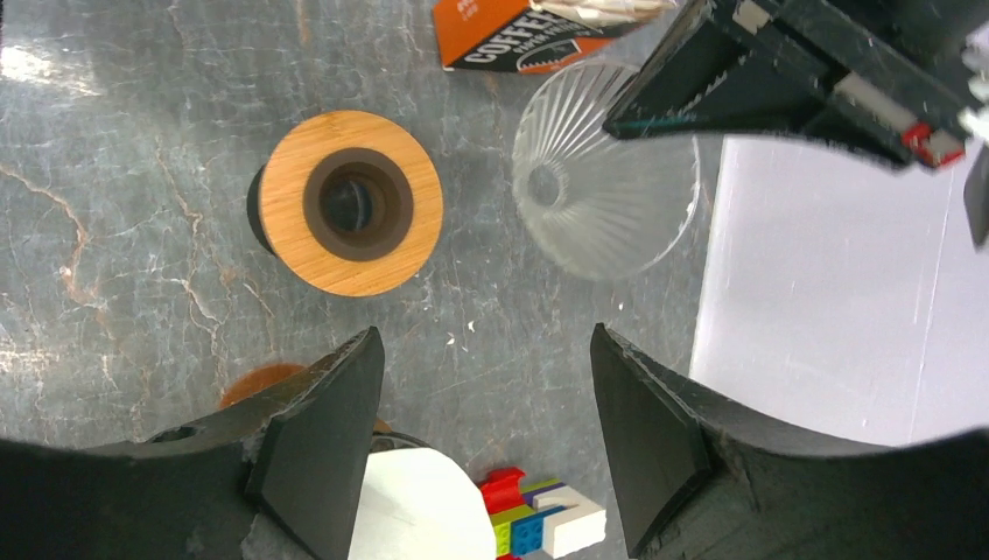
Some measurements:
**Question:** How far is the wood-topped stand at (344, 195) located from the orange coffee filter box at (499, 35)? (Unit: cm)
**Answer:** 19.3

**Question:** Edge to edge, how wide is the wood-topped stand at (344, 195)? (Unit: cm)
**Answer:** 9.8

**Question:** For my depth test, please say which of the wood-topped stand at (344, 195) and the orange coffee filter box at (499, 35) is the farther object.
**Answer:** orange coffee filter box

